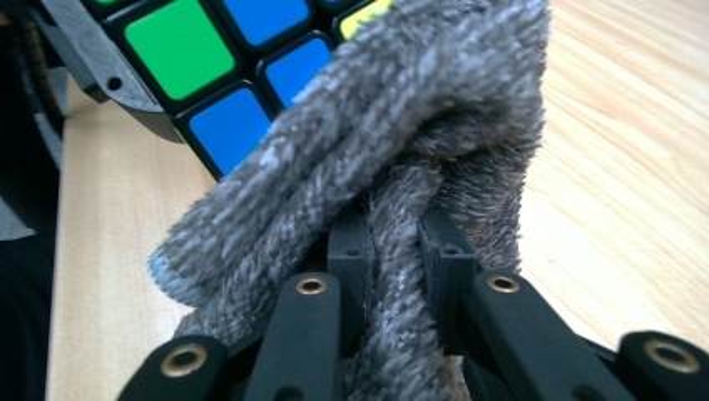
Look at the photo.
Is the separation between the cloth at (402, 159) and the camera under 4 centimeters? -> no
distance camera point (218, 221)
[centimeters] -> 7.6 centimeters
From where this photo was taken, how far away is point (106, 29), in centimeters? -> 9.8 centimeters
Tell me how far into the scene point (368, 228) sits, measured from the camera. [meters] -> 0.086 meters
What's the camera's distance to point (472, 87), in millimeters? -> 76 millimeters
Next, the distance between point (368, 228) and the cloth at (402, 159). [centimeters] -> 1.8 centimeters
